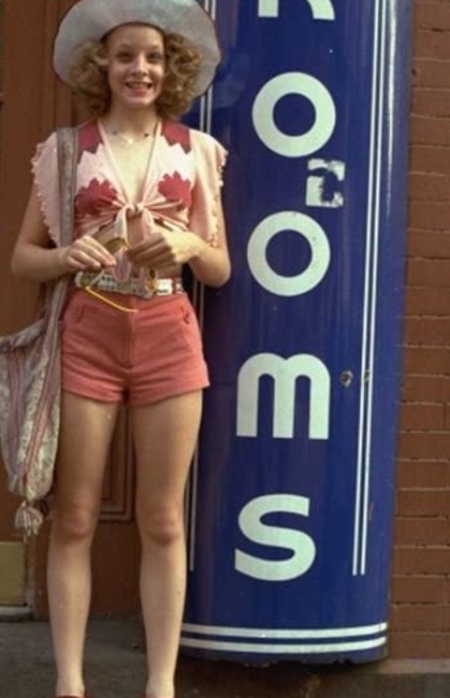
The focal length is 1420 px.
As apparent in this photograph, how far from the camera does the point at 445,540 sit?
4.44 meters

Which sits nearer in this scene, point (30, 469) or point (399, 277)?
point (30, 469)

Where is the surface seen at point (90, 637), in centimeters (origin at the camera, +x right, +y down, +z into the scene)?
(-41, 88, 437)

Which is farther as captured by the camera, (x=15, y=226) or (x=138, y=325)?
(x=15, y=226)

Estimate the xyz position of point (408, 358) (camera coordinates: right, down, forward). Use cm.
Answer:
(57, 3, 439)

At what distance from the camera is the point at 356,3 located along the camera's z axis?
4076mm

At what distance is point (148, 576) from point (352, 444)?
0.76 metres

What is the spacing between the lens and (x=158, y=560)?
3.75m

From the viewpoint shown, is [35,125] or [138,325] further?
[35,125]

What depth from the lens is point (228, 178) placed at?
410 centimetres

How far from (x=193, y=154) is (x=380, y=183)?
63cm

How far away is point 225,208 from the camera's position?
4113mm

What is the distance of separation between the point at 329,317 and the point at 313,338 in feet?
0.25

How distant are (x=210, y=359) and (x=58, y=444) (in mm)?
633

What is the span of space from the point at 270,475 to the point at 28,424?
2.64 feet

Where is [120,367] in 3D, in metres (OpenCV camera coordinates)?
(-0.27, 0.05, 3.70)

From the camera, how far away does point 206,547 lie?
4143mm

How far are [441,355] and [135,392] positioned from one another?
3.77 feet

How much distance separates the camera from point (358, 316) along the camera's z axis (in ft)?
13.6

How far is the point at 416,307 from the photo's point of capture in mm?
4387

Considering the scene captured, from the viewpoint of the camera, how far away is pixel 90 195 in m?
3.69
